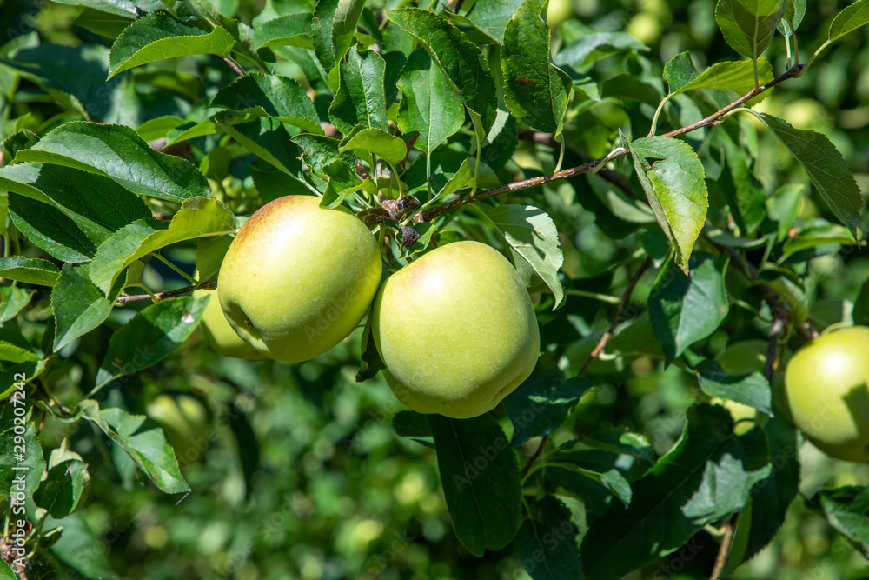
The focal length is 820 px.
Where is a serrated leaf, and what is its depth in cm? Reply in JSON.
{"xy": [119, 159], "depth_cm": 38.4}
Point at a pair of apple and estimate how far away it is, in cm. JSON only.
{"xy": [412, 313], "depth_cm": 34.9}
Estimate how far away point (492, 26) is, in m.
0.43
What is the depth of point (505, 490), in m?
0.42
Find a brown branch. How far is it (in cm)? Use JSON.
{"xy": [605, 158], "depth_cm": 35.8}
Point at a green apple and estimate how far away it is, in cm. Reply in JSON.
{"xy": [456, 330], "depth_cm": 34.9}
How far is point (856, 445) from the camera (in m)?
0.50
